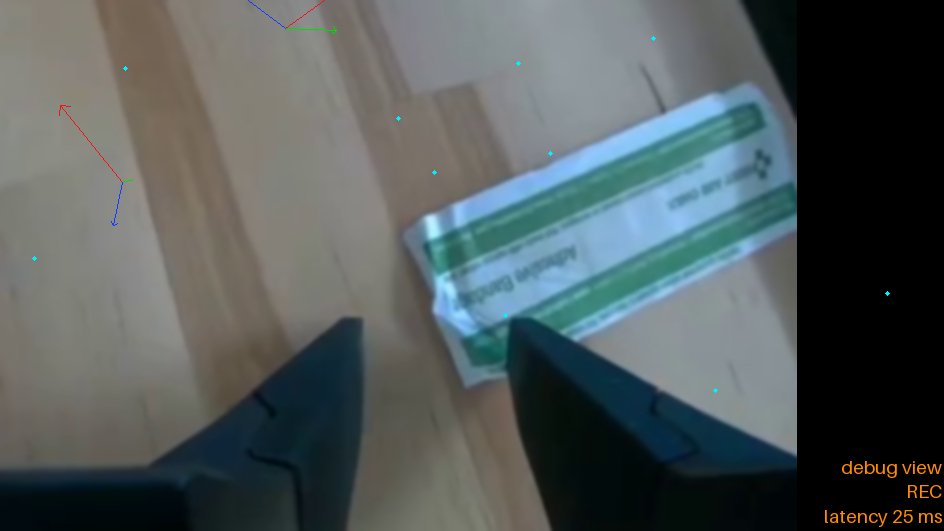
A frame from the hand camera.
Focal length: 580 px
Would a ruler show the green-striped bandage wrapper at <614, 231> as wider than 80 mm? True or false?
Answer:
False.
